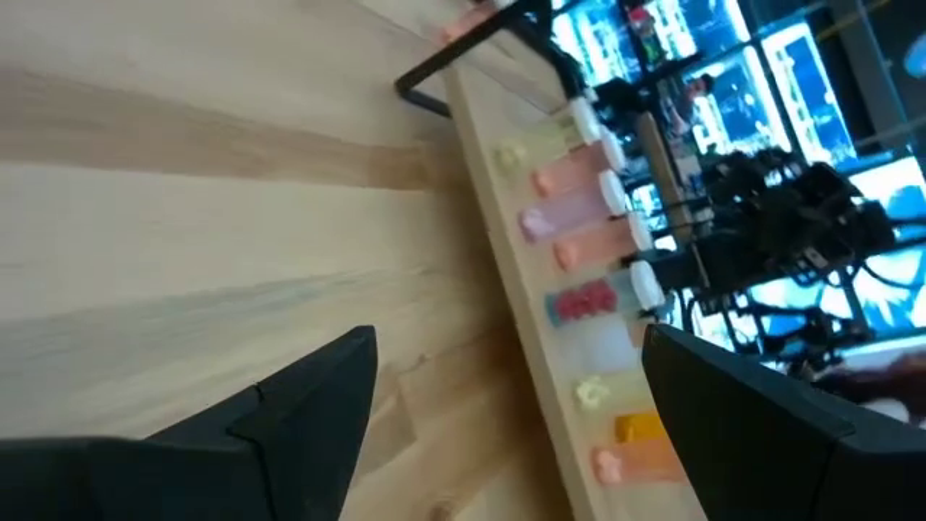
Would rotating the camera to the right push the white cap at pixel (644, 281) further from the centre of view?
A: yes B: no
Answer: B
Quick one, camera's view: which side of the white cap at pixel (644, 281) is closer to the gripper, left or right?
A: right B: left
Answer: B
